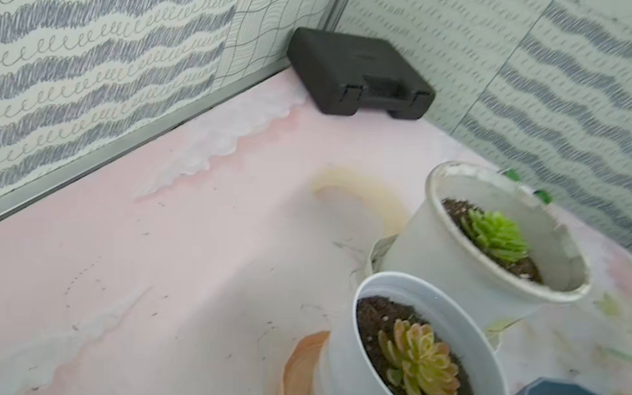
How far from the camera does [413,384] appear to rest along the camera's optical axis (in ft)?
1.178

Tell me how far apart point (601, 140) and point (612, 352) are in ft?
1.258

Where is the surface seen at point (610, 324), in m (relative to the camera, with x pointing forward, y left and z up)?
(0.724, -0.386, -0.162)

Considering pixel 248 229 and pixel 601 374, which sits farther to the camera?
pixel 601 374

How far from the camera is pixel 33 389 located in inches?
12.34

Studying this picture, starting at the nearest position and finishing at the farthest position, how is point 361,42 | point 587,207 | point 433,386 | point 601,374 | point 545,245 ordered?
point 433,386 → point 545,245 → point 601,374 → point 361,42 → point 587,207

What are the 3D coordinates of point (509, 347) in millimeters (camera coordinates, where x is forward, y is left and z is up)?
(604, -218, -167)

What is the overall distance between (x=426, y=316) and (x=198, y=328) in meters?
0.211

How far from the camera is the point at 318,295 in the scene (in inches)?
20.37

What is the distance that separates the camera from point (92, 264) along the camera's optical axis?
1.334 ft

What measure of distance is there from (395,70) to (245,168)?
1.330 feet

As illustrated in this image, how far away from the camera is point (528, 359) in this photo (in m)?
0.605

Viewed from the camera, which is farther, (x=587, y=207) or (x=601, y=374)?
(x=587, y=207)

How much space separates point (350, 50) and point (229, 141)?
0.356 m

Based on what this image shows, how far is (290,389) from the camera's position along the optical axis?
419 millimetres

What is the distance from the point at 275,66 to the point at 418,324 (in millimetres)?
619

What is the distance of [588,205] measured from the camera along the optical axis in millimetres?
975

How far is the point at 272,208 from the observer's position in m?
0.579

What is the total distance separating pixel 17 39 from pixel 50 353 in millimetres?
260

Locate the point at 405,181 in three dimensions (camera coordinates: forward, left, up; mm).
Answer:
(755, -130, 25)

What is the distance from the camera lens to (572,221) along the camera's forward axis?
2.912 ft

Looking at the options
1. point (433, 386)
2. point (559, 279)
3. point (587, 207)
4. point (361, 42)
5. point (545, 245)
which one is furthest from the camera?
point (587, 207)

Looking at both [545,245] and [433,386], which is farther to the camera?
[545,245]
